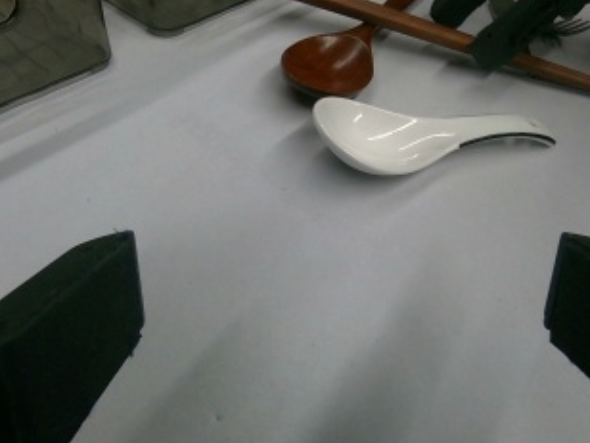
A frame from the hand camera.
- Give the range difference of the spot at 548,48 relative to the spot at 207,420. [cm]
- 16.3 cm.
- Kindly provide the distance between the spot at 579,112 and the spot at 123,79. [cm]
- 24.6 cm.
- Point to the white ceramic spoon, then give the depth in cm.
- 397,139, 17.4 cm
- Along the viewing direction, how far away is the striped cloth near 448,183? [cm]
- Not in the image.
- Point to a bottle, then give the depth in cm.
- Not in the image.
